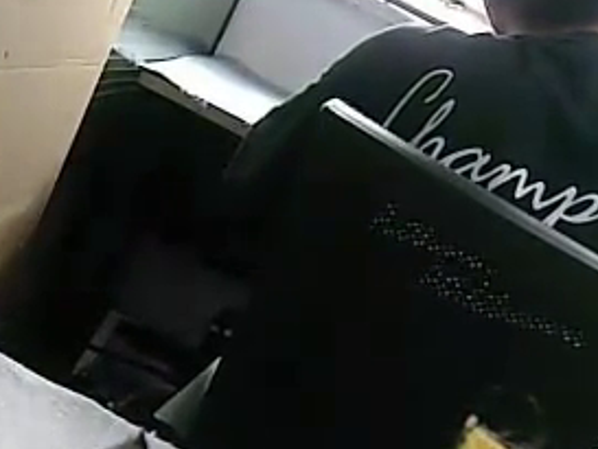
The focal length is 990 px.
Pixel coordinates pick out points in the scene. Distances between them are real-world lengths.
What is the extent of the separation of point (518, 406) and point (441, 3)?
213.5cm

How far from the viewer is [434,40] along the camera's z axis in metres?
0.978

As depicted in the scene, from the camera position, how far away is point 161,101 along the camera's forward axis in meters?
1.958

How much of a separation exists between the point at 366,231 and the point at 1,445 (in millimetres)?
225

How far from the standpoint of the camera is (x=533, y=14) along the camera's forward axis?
3.227ft

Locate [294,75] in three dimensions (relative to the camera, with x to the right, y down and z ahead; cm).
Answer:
(-1.1, -34.9, 232.7)

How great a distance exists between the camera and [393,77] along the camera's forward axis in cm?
96.5

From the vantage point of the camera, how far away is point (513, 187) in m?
0.917

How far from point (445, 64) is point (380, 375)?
44.9 cm

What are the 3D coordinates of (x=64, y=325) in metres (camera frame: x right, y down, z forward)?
(-0.505, 0.217, 2.092)

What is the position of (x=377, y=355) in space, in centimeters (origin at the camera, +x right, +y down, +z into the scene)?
(4.6, 7.7, 57.9)

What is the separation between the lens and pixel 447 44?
38.08 inches

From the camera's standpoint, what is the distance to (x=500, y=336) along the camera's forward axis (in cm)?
52.6

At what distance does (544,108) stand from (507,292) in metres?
0.449

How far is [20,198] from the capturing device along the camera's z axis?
57.51 inches

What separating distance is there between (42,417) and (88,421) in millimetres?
26

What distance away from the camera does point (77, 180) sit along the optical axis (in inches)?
67.12

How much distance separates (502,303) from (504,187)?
41.7 centimetres
